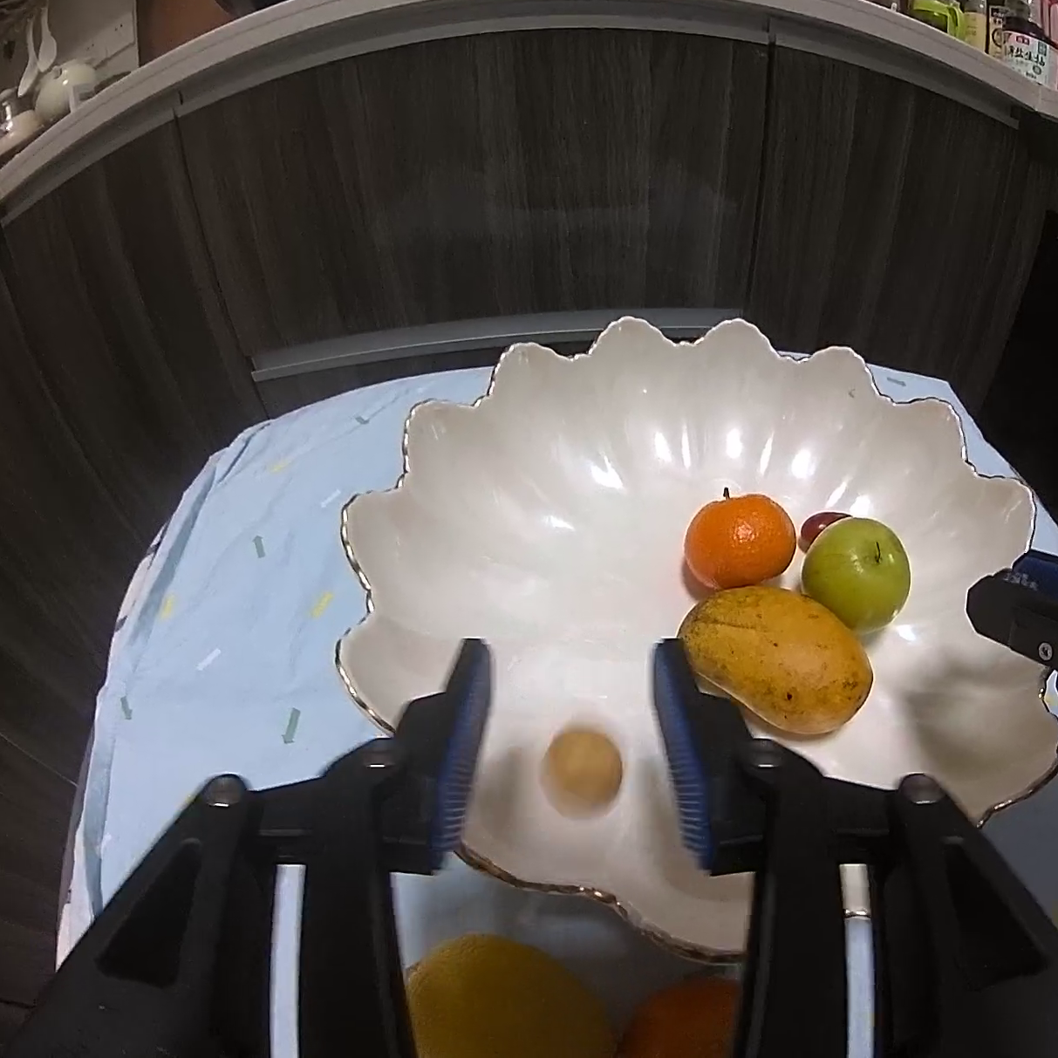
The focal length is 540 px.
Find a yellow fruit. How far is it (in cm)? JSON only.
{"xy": [768, 646], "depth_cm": 17.4}
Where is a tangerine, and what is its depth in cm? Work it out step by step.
Location: (740, 540)
Opposite edges: (740, 495), (740, 586)
Size in pixels = 586 - 495 = 91 px
Actual size: about 3.6 cm
Distance from the camera = focal length * actual size / size in pixels = 540 * 3.6 / 91 = 21.4 cm
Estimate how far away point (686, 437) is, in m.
0.280
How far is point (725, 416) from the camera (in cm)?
27.8
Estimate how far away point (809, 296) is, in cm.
53.8
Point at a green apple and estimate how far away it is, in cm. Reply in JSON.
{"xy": [856, 571], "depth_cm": 18.4}
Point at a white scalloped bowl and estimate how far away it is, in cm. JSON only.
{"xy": [535, 516], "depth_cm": 25.2}
